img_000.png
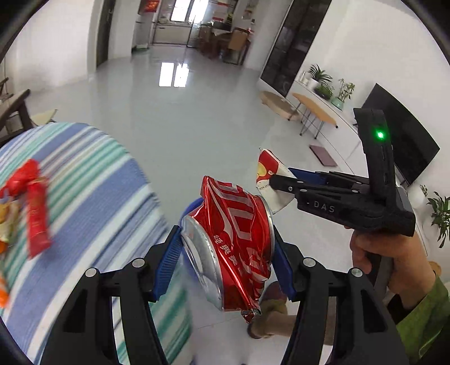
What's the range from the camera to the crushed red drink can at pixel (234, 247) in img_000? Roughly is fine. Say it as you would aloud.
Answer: nine centimetres
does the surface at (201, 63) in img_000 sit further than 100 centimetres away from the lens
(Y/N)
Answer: Y
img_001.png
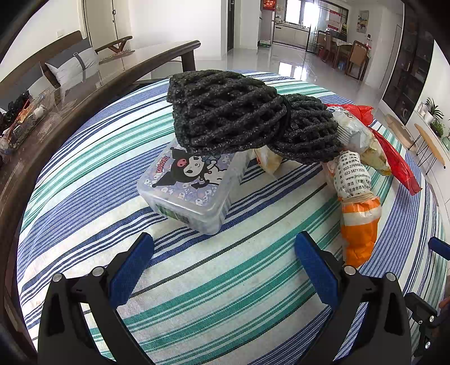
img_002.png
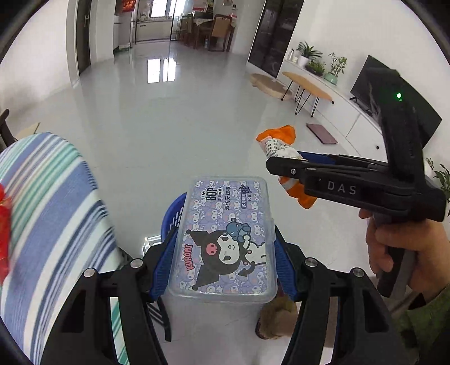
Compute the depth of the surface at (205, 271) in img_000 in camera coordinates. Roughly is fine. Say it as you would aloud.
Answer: eight centimetres
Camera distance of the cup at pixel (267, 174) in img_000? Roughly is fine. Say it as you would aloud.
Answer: twenty-one centimetres
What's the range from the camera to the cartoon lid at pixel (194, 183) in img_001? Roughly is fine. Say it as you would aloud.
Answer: ten centimetres
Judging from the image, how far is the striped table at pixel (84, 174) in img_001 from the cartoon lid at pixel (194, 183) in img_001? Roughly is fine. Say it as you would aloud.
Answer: fifteen centimetres
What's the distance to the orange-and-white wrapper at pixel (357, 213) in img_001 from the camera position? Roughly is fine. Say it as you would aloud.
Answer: nine centimetres
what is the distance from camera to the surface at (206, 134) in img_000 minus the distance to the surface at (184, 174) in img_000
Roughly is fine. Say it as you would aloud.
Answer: twenty-eight centimetres
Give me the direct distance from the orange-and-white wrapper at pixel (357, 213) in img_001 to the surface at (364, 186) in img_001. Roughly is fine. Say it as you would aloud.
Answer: two centimetres
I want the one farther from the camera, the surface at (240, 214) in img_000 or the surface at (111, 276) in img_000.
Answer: the surface at (240, 214) in img_000
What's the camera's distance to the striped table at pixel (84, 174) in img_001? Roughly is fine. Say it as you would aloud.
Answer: fifteen centimetres
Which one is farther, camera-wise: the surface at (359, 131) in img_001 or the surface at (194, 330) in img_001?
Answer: the surface at (359, 131) in img_001
